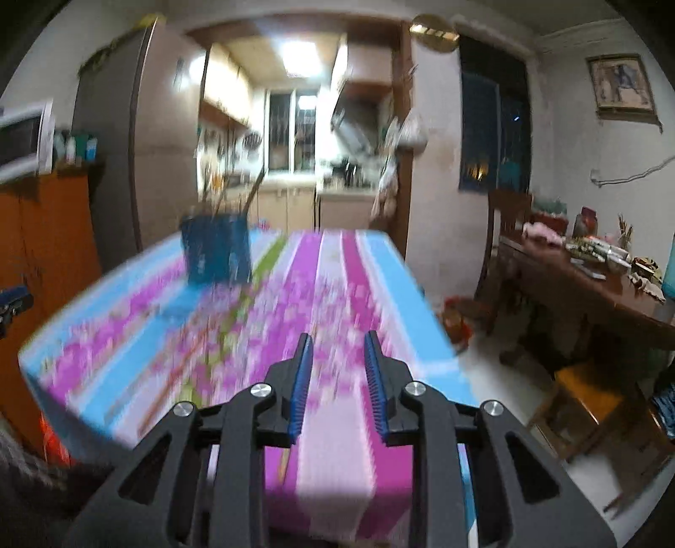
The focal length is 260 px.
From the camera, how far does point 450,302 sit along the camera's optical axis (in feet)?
5.65

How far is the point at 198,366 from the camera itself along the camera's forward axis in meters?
0.27

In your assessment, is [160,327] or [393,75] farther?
[393,75]

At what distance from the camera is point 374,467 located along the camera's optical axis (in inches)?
6.83

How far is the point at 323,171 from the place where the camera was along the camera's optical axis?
3539 millimetres

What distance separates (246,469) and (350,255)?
2.051 feet

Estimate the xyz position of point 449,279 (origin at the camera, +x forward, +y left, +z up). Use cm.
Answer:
(183.7, -83.4, -0.6)

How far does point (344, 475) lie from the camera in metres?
0.17

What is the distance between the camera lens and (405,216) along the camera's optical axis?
1626 mm

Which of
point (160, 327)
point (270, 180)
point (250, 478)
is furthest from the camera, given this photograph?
point (270, 180)

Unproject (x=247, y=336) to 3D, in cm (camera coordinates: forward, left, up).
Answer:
(33.8, 12.8, -8.0)

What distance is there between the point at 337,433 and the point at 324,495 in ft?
0.21

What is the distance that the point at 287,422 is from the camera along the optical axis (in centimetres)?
6.6

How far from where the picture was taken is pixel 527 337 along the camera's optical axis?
47.47 inches

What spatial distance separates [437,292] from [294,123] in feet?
10.11

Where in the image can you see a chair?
(506, 228)

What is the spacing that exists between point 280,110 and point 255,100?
1.354ft

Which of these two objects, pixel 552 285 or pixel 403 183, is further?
pixel 403 183

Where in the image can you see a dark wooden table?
[591, 287]
